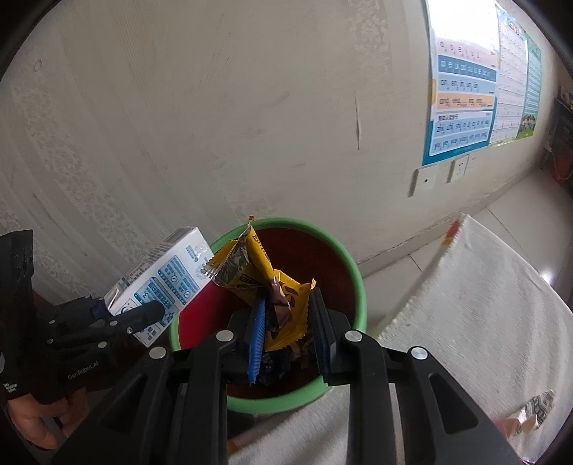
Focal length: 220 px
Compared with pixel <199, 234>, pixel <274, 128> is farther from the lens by 11.4 cm.
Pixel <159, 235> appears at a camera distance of 36.7 cm.
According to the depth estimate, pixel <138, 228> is 33.9 cm from the camera.
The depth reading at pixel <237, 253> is 11.2 cm.
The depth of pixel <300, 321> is 10.9 cm.
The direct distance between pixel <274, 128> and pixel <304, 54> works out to 12.6 cm.
